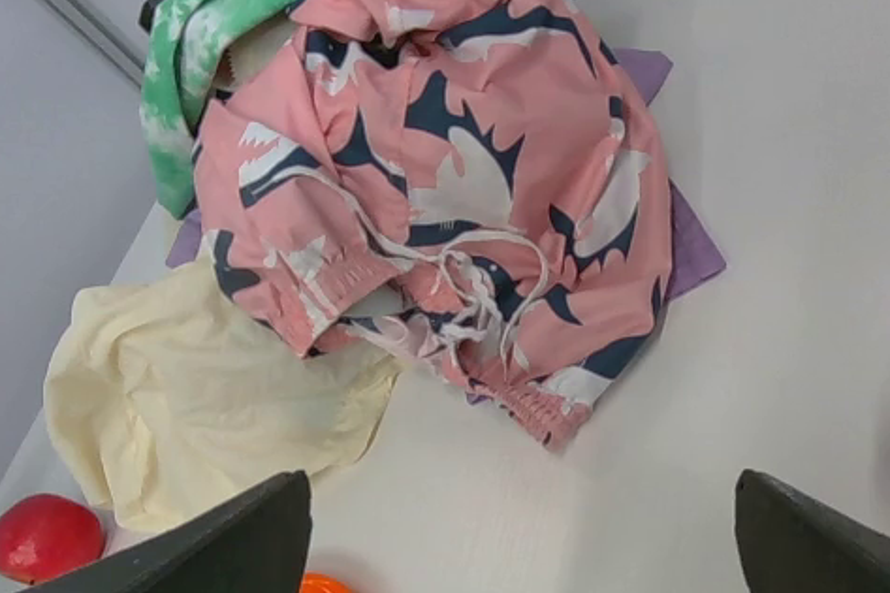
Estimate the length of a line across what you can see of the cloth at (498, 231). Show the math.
Actual size ≈ 27.2 cm
Edge pixels: (283, 50), (637, 349)
Size in pixels = √((637 - 283)² + (349 - 50)²) = 463 px
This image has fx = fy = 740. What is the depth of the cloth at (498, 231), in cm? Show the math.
Depth = focal length · actual size / size in pixels = 740 · 27.2 / 463 = 43.5 cm
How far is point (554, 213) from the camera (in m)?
0.460
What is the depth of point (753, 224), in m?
0.449
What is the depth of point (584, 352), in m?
0.428
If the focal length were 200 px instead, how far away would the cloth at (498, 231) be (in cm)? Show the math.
Depth = focal length · actual size / size in pixels = 200 · 27.2 / 463 = 11.7 cm
